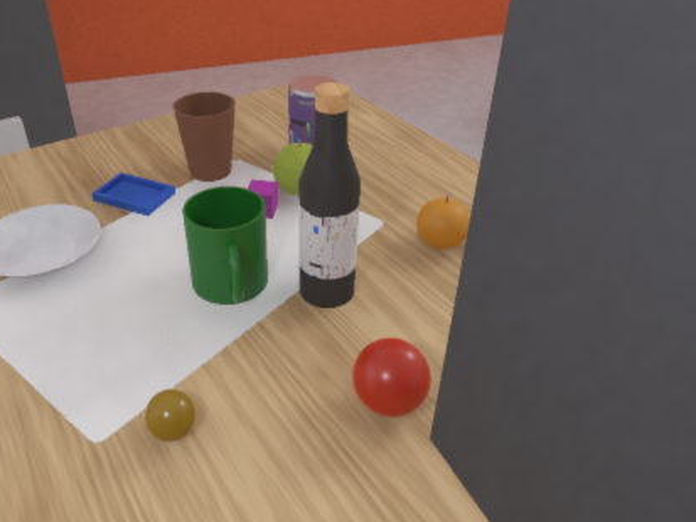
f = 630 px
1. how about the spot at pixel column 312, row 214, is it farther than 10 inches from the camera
yep
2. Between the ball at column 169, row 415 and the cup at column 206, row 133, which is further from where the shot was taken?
the cup
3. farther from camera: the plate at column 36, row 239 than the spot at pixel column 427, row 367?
yep
